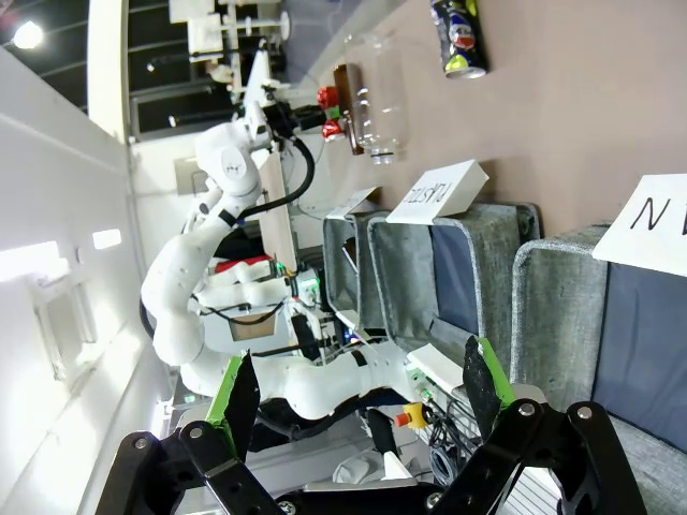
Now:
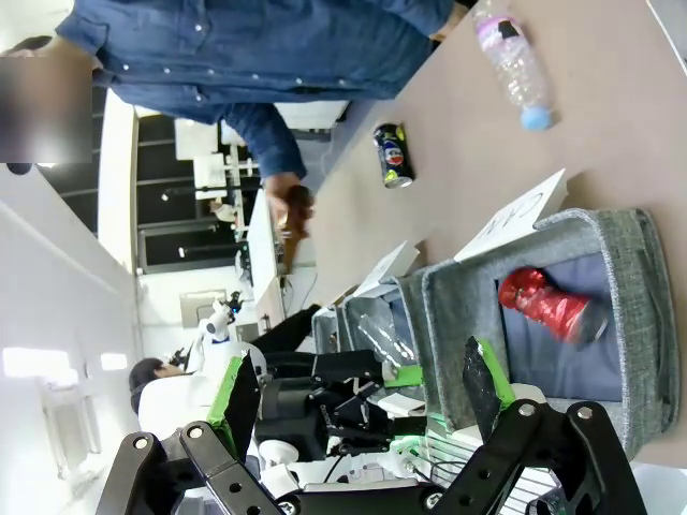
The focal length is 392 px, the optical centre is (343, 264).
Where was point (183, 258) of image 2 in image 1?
[175, 126]
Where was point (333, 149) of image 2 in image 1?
[342, 8]
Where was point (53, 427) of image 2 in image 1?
[46, 325]
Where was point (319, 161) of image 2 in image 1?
[325, 20]
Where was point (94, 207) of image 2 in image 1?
[84, 80]
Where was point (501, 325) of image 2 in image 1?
[602, 320]
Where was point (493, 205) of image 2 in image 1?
[627, 152]
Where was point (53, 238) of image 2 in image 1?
[35, 123]
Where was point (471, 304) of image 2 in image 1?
[569, 284]
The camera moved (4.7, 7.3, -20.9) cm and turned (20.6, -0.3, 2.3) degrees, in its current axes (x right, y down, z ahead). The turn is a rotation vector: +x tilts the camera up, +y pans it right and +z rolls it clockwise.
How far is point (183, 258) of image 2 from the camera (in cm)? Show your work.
In image 1: (175, 126)
Lens distortion: too large to triangulate
Depth by eye ≈ 578.2 cm
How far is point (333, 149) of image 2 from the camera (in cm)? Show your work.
In image 1: (342, 8)
Lens distortion: too large to triangulate
Depth by eye ≈ 364.9 cm
